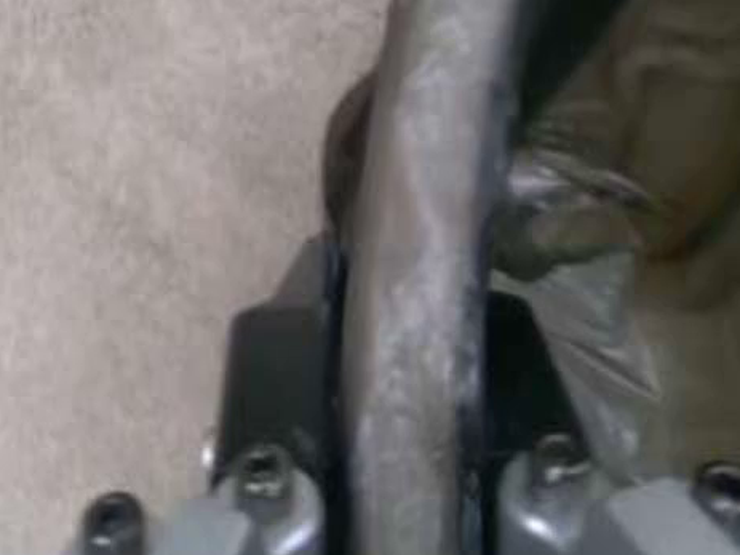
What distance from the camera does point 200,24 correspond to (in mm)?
347

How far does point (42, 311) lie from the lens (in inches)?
12.40

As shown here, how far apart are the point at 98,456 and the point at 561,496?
259 millimetres

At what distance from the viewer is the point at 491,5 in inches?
4.24

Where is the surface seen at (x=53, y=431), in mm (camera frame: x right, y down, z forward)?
(-129, 47, 311)

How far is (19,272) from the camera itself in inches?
12.36

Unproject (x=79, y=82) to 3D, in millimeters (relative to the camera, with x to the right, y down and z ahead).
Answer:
(-126, -64, 329)

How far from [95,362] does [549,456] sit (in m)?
0.257

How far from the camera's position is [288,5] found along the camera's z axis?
14.15 inches

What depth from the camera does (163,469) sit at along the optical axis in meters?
0.322

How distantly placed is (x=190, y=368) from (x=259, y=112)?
92mm

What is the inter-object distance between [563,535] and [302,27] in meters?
0.293

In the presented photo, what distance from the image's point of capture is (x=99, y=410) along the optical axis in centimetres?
31.7

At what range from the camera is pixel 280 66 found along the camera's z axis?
35.5 cm

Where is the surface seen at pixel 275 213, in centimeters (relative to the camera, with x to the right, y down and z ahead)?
(-4.2, -2.1, 34.7)

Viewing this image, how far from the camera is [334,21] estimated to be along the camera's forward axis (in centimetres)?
36.5
